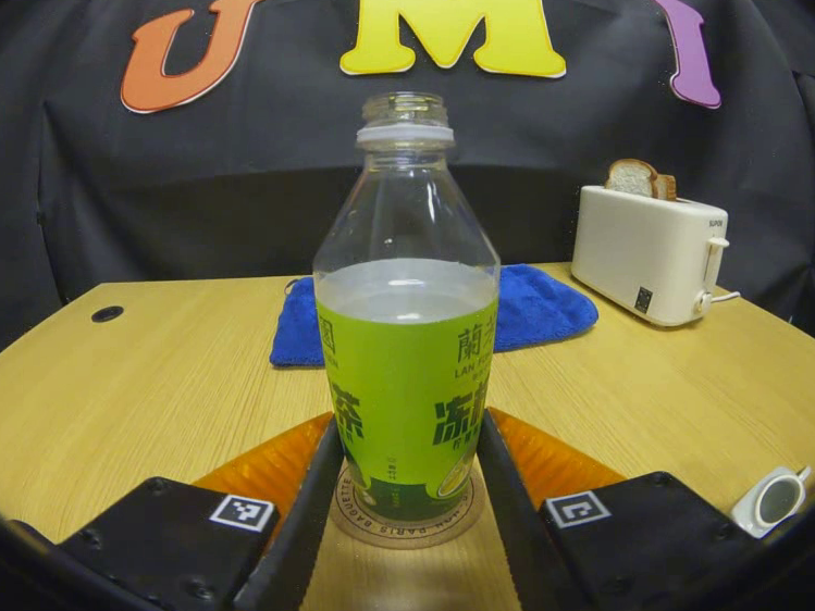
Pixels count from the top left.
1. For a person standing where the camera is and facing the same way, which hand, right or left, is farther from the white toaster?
left
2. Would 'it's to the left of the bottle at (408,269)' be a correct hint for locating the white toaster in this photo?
no
